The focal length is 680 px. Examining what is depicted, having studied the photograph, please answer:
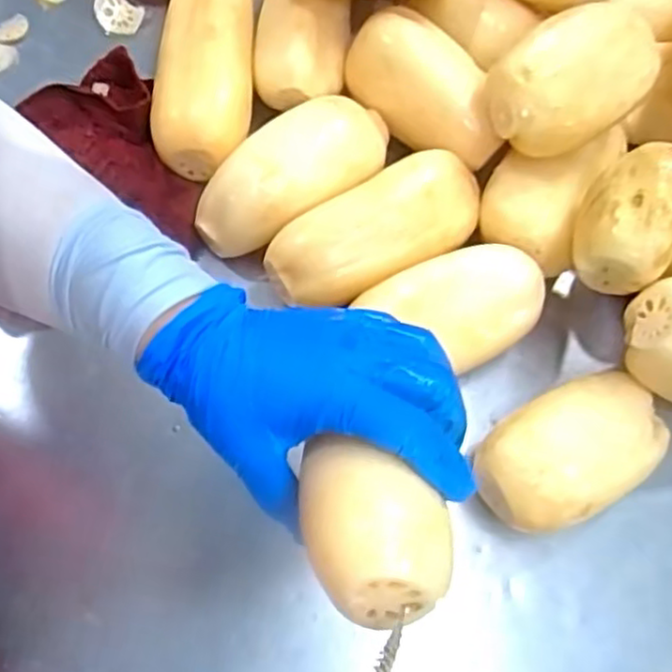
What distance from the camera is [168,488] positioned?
18.23 inches

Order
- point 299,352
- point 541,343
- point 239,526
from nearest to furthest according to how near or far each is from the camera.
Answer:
point 299,352, point 239,526, point 541,343

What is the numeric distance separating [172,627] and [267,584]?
0.071 meters

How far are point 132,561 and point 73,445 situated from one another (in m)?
0.096

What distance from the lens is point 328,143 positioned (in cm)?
51.9

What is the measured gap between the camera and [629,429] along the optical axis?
463 mm

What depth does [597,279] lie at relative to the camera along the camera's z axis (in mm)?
487

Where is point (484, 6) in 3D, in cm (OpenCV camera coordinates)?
(10.2, -23.8, 57.7)

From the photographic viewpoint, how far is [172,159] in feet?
1.746

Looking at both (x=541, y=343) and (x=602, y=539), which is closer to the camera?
(x=602, y=539)

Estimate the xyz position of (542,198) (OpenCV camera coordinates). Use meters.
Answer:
(0.135, -0.089, 0.519)

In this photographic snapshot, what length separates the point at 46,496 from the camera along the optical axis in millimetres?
446

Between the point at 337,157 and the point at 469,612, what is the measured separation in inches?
12.99

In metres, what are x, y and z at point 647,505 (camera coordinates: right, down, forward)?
(0.210, 0.121, 0.502)

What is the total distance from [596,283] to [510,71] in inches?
5.81

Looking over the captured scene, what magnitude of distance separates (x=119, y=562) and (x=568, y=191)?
0.398 meters

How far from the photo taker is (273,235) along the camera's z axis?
1.638 ft

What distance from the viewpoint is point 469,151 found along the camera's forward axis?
0.541 meters

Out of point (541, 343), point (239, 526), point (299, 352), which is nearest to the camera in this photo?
point (299, 352)

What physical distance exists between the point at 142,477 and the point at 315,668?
0.177 metres

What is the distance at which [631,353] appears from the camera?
0.462 meters
